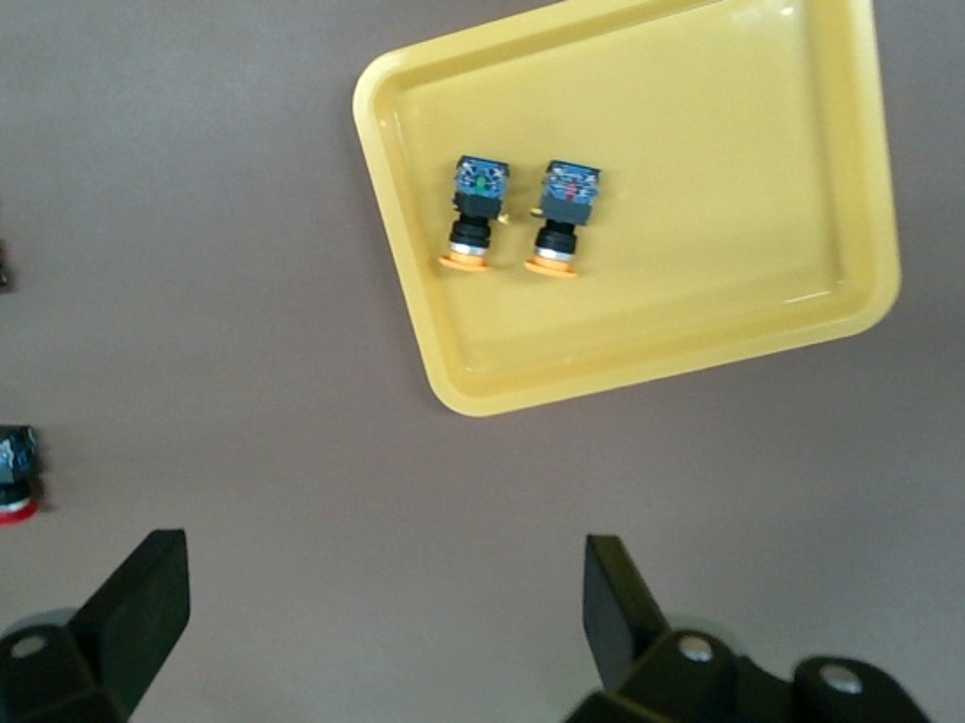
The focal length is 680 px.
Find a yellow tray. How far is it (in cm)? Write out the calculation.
Pixel: (713, 83)
Edges: (393, 255), (881, 118)
Apparent size = sqrt((881 - 393)^2 + (255 - 118)^2) = 507 px
Real size ≈ 33.4 cm
Depth = focal length * real size / apparent size = 680 * 33.4 / 507 = 44.8 cm
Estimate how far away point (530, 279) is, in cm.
50.4
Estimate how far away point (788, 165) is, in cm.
47.1
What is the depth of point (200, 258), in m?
0.519
